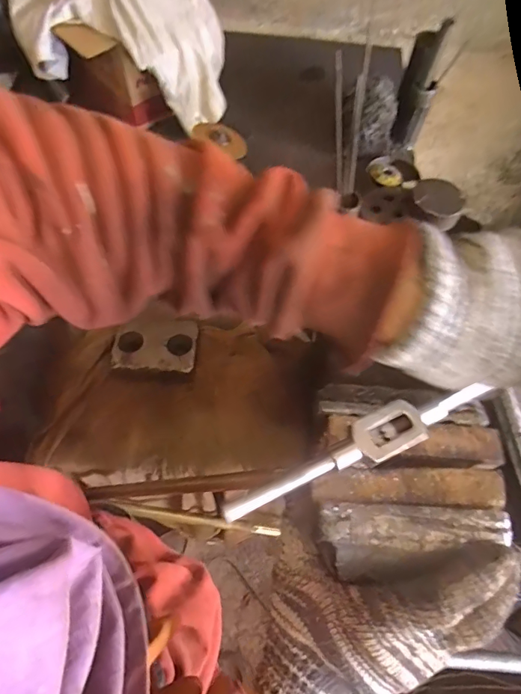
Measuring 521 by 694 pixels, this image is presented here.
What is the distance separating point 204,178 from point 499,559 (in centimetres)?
27.0

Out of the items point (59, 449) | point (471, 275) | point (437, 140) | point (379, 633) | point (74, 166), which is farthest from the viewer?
point (437, 140)

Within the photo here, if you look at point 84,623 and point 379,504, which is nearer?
point 84,623

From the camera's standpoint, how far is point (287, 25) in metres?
0.873

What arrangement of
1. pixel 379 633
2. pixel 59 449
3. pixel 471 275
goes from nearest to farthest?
pixel 471 275 < pixel 379 633 < pixel 59 449

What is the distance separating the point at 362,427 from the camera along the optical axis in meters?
0.267

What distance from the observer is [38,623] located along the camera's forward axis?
0.174m

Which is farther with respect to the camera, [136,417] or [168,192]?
[136,417]

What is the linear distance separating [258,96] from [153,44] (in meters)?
0.237

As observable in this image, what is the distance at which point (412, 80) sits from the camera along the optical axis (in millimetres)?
662

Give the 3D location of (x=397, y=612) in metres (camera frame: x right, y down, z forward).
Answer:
(0.083, 0.160, 0.265)

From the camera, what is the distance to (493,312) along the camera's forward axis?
0.759 feet

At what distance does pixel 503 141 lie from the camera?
1.034 meters

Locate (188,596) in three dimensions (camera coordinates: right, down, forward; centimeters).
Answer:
(-7.0, 24.3, 42.8)

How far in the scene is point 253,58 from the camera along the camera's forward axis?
0.782 meters

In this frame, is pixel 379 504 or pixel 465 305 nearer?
pixel 465 305

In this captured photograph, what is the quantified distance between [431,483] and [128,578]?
0.671ft

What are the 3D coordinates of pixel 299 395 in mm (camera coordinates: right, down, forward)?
(43, 52, 478)

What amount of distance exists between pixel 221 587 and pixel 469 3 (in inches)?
54.64

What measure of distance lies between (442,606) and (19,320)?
0.303m

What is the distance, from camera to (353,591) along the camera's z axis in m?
0.282

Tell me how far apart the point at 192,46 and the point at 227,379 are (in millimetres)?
489

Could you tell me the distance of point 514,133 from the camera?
1019 mm
